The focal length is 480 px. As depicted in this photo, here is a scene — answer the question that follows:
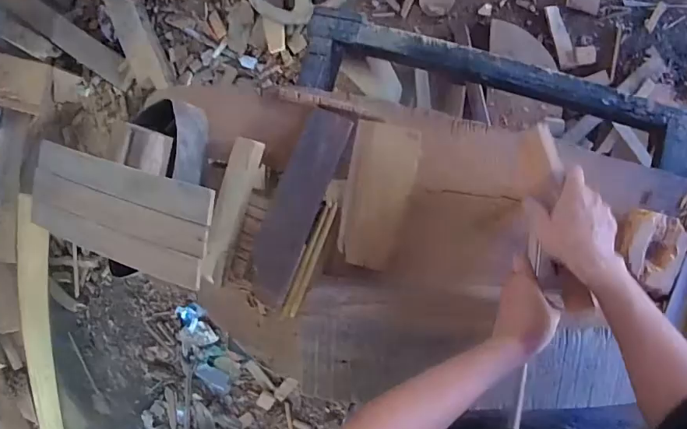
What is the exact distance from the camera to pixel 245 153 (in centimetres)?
64.1

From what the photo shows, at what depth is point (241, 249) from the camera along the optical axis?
66.8 centimetres

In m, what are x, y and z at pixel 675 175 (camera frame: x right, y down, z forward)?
(0.454, -0.042, 0.547)

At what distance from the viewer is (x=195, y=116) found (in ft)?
2.16

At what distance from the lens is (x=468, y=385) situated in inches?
15.58

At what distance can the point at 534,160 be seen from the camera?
507 mm

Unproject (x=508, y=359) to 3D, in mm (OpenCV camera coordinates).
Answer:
(145, 139, 416)

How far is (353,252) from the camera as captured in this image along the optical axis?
0.63 meters

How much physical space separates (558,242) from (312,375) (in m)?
0.34

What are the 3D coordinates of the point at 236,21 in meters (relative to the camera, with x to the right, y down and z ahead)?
(-0.359, -0.574, 1.385)

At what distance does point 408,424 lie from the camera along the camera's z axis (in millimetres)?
348

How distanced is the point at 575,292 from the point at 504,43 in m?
0.93

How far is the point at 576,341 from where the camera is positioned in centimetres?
51.1

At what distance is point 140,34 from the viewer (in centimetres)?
139.4

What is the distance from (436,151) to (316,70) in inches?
8.31
